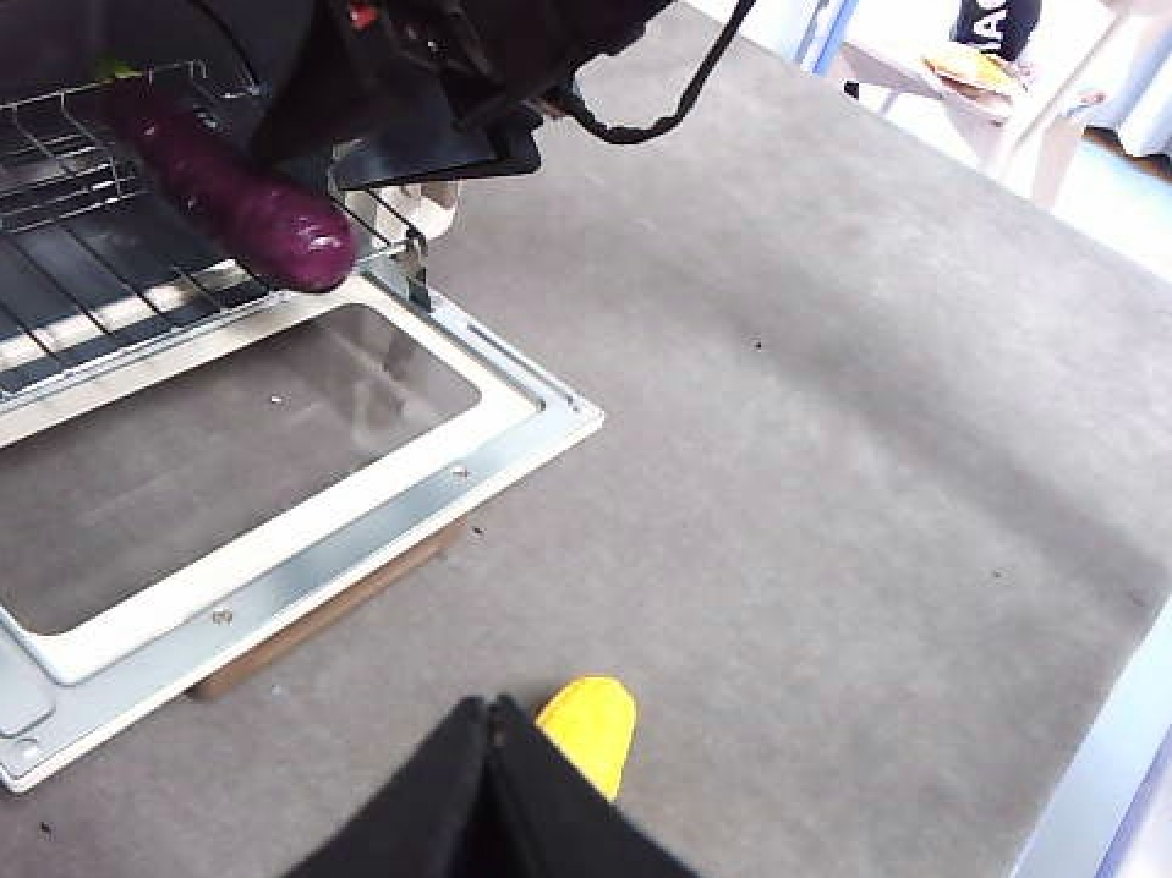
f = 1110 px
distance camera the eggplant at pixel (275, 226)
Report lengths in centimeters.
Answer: That's 42.8 cm.
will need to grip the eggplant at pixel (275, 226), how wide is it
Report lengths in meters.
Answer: That'd be about 0.033 m.
